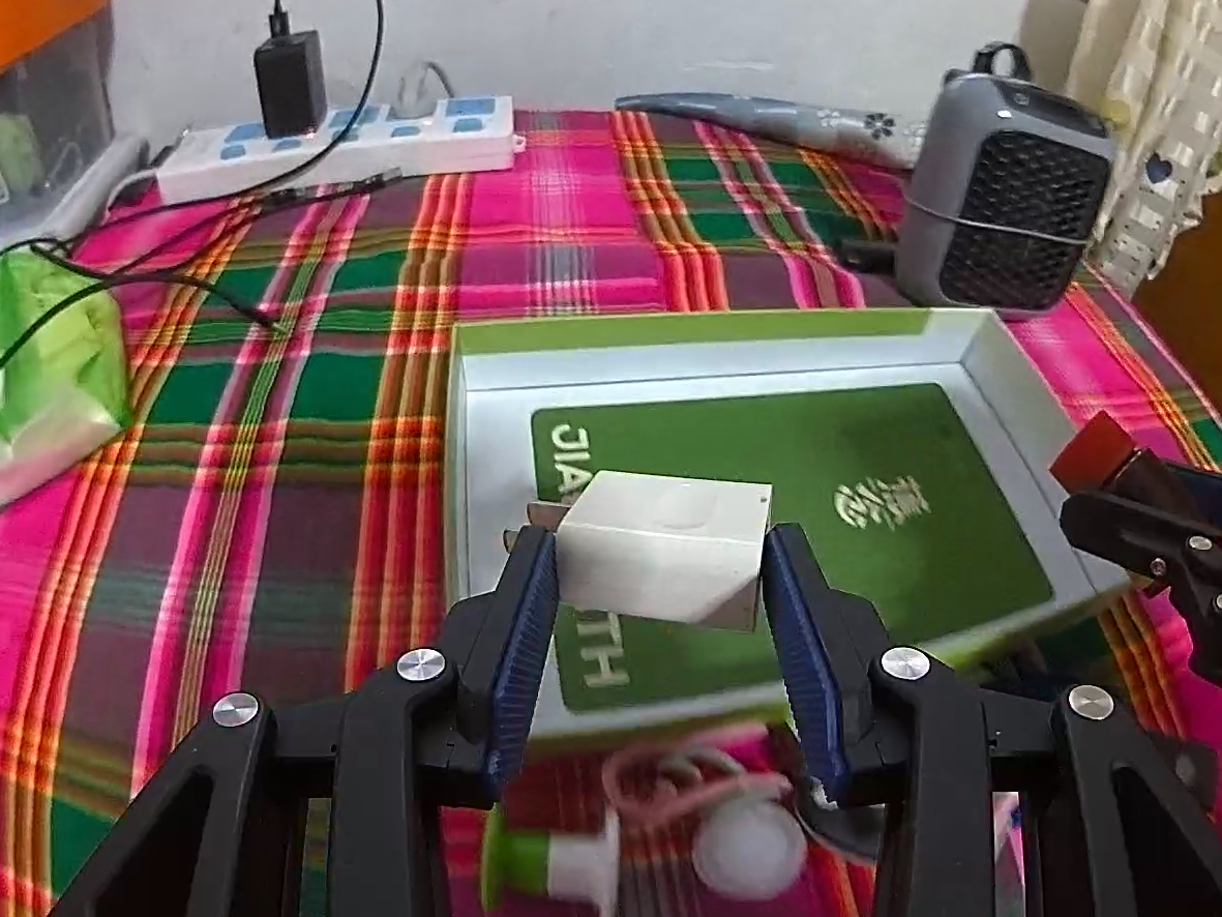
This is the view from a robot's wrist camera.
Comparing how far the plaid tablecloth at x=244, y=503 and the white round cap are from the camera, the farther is the plaid tablecloth.
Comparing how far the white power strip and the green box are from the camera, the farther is the white power strip.
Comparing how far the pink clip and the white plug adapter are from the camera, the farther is the pink clip.
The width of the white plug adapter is 3.9 cm.
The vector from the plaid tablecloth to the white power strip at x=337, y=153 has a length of 24.5 cm.
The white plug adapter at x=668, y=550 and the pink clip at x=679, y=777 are 7.7 cm apart.
